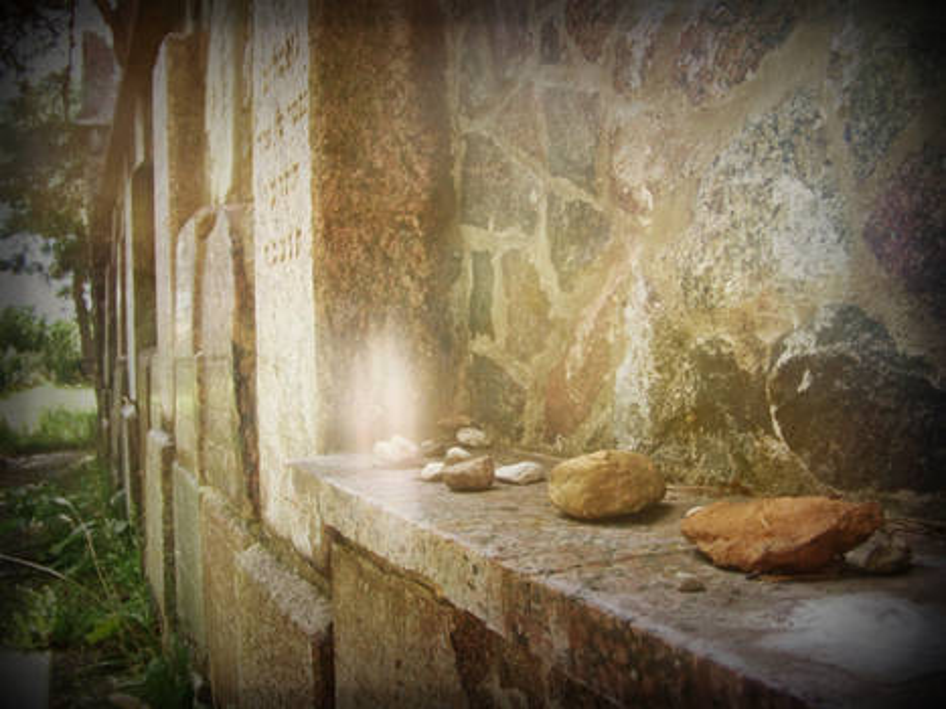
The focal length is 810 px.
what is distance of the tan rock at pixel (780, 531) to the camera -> 17.1 inches.
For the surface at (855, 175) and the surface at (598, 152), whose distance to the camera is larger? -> The surface at (598, 152).
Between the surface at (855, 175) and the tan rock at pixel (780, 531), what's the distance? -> 8.8 inches.
